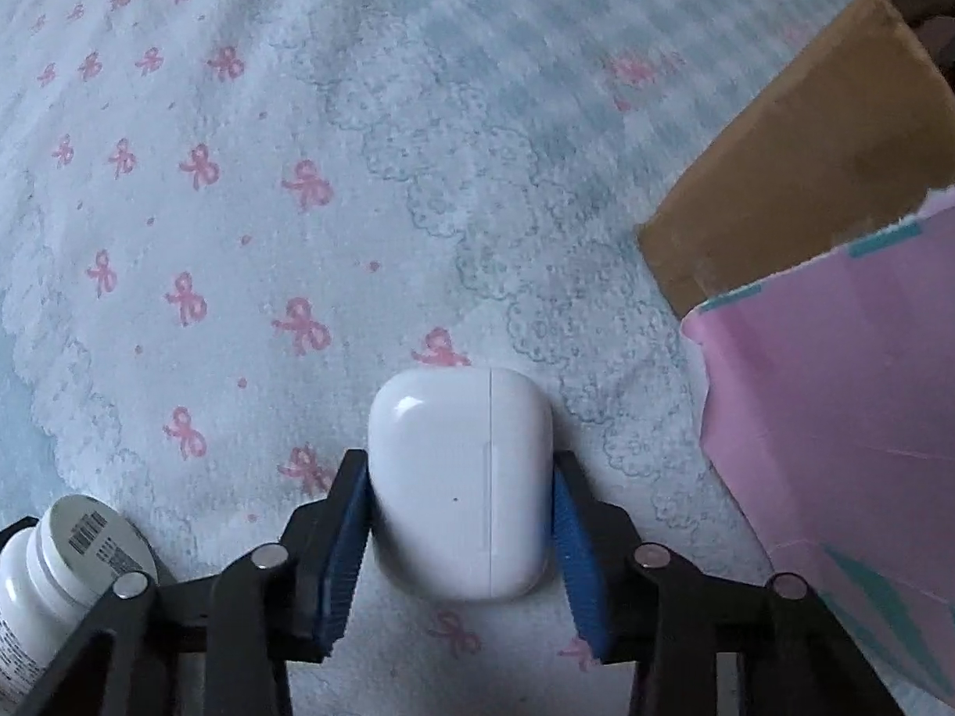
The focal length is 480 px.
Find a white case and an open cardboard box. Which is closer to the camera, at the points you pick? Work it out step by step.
White case: pixel (460, 482), depth: about 10.1 cm
Open cardboard box: pixel (808, 146), depth: about 6.2 cm
Depths: 6.2 < 10.1
Answer: open cardboard box
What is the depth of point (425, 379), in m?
0.108
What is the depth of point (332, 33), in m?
0.125
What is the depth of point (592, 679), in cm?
10.9
